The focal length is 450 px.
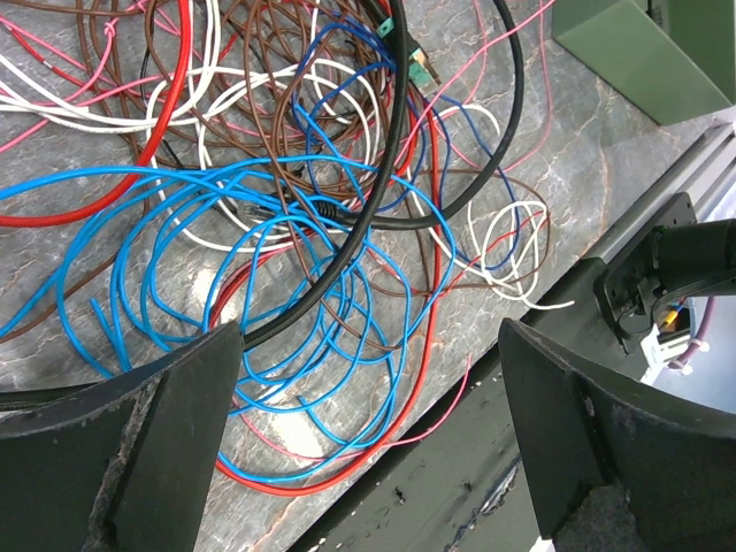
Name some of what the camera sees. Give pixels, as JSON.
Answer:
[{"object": "red wire", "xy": [430, 328]}]

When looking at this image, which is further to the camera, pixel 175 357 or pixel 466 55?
pixel 466 55

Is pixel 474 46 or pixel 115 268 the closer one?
pixel 115 268

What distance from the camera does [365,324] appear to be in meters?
0.214

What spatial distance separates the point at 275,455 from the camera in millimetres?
199

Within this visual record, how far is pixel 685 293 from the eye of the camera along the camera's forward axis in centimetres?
37.1

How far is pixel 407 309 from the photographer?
8.79 inches

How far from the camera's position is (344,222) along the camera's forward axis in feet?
0.692

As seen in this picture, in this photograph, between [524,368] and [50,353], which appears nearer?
[524,368]

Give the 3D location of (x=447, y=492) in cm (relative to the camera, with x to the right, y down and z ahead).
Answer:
(4.1, 12.1, 25.1)

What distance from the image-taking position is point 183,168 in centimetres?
18.2

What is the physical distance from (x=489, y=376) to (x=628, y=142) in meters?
0.277

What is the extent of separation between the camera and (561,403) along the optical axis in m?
0.099

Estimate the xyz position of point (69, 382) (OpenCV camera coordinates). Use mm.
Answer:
(-108, 37, 158)

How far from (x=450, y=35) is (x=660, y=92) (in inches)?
9.46

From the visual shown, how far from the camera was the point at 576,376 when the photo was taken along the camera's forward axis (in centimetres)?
9.5

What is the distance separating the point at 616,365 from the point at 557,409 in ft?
0.988

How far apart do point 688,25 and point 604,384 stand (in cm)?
52.0
